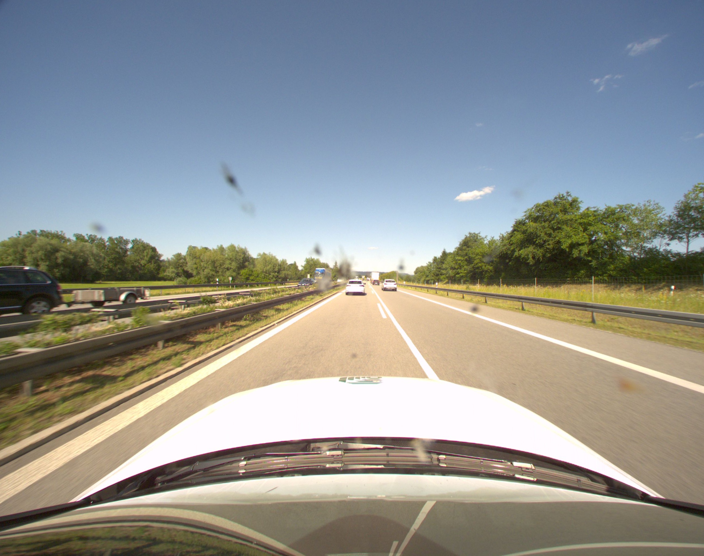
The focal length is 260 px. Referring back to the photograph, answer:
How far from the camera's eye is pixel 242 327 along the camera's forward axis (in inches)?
294

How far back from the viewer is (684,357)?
16.7 ft

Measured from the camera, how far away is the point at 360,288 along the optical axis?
2157 centimetres

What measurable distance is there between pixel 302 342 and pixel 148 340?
2943 mm

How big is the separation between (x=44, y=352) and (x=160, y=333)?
5.63 ft

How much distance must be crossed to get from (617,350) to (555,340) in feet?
3.62

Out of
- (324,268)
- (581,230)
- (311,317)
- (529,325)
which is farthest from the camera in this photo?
(324,268)

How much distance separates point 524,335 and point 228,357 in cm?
715

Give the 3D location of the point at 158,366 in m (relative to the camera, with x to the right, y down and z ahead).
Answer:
(-3.20, 1.43, 4.24)

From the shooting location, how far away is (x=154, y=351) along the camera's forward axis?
16.0 feet

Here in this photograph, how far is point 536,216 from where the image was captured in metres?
49.5

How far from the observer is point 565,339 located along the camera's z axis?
652cm

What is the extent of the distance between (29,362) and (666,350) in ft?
34.3

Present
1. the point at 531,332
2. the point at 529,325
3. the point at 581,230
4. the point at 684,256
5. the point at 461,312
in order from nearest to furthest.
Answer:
the point at 531,332, the point at 529,325, the point at 461,312, the point at 684,256, the point at 581,230

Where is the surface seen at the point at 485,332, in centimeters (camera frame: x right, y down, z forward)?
(357, 155, 732)

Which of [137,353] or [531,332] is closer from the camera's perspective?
[137,353]

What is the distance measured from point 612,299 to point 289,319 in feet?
58.5

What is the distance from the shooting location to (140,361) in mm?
4327

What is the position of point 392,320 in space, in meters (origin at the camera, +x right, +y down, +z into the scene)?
(1.29, 1.56, 9.47)

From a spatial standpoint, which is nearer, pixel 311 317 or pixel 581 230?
pixel 311 317

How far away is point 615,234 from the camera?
115 ft

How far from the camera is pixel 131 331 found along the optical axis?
4510 millimetres

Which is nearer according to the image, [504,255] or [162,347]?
[162,347]
